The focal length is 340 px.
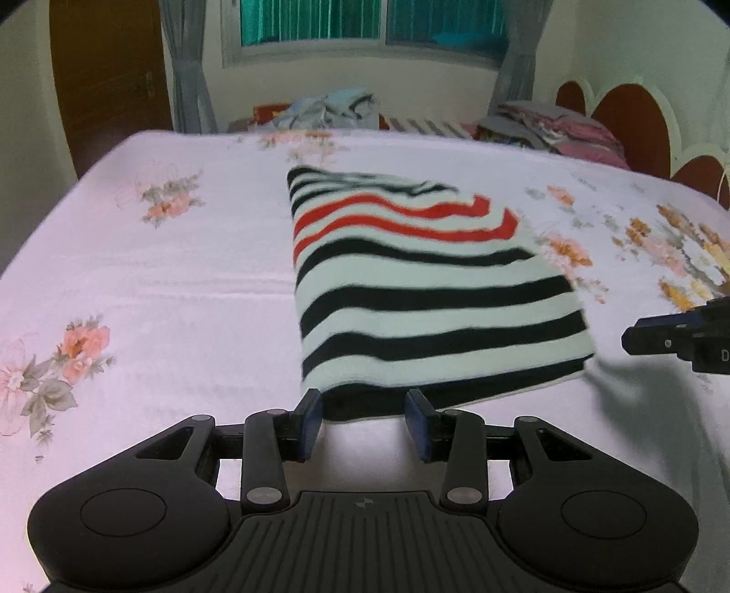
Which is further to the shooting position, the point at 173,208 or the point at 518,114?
the point at 518,114

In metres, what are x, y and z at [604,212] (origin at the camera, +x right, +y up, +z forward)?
(0.407, 0.174, 0.458)

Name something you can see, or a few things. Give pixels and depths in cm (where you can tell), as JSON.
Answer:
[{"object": "floral bed sheet", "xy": [160, 283], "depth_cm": 27.1}, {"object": "red headboard", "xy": [639, 123]}]

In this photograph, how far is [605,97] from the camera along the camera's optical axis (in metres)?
1.197

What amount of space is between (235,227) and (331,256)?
163 mm

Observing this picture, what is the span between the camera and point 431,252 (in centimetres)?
26.0

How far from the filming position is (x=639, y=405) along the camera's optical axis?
206 millimetres

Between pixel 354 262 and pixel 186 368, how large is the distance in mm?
140

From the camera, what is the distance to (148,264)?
287 mm

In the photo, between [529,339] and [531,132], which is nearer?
[529,339]

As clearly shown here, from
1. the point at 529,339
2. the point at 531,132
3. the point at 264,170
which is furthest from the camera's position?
the point at 531,132

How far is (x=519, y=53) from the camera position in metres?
1.410

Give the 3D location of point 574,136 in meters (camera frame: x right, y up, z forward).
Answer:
(0.800, 0.686, 0.994)

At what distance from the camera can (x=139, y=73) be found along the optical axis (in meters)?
1.233

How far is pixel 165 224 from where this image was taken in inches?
13.27

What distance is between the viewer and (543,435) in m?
0.084

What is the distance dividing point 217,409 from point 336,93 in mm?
1604

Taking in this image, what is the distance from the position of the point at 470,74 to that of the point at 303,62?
956mm
